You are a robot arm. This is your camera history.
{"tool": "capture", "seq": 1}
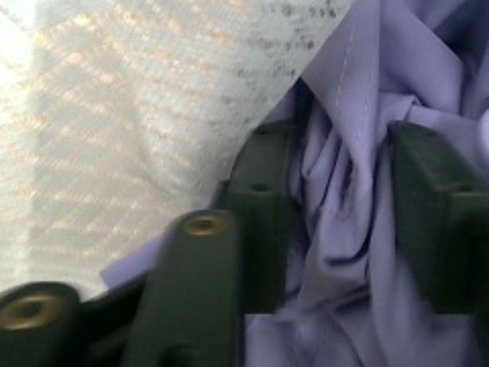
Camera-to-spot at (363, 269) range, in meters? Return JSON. {"answer_m": 0.09}
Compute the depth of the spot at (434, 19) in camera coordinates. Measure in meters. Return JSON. {"answer_m": 0.10}
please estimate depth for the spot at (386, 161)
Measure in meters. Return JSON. {"answer_m": 0.10}
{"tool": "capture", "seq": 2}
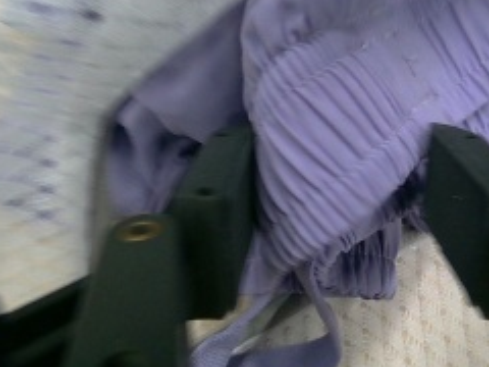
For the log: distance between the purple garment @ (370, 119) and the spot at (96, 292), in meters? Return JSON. {"answer_m": 0.06}
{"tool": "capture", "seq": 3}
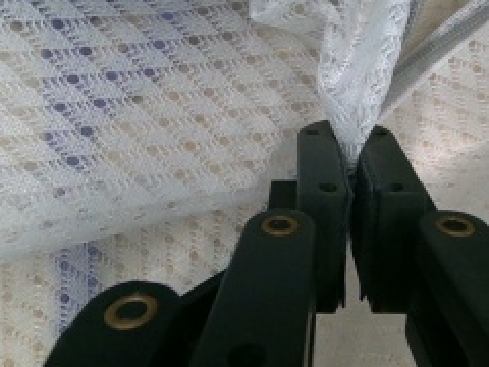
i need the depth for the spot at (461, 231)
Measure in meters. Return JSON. {"answer_m": 0.07}
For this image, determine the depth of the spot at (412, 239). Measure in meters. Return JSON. {"answer_m": 0.08}
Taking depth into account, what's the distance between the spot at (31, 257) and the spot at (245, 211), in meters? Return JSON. {"answer_m": 0.06}
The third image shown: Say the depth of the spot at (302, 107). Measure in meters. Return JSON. {"answer_m": 0.13}
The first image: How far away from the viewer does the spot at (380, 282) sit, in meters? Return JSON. {"answer_m": 0.09}
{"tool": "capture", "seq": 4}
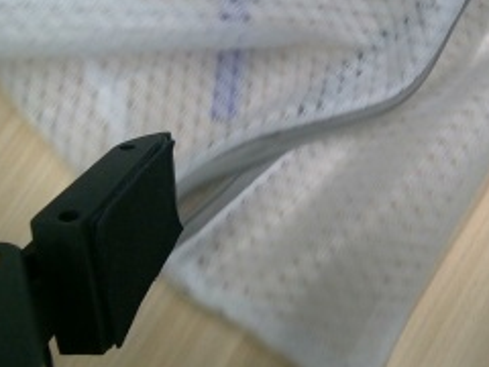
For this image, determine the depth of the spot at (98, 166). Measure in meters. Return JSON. {"answer_m": 0.09}
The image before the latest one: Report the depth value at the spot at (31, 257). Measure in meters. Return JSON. {"answer_m": 0.12}
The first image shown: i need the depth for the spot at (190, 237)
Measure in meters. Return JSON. {"answer_m": 0.07}
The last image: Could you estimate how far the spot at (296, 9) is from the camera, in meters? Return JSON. {"answer_m": 0.17}
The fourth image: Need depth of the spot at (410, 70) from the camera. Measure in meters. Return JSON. {"answer_m": 0.16}
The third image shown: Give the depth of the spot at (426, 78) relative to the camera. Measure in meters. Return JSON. {"answer_m": 0.13}
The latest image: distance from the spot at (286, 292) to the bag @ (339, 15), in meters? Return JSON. {"answer_m": 0.11}
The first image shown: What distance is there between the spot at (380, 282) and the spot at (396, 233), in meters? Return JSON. {"answer_m": 0.01}
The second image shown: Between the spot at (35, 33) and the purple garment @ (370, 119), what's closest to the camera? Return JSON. {"answer": "purple garment @ (370, 119)"}
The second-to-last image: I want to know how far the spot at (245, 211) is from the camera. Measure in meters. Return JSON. {"answer_m": 0.13}
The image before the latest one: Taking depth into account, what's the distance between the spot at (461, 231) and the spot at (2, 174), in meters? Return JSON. {"answer_m": 0.11}
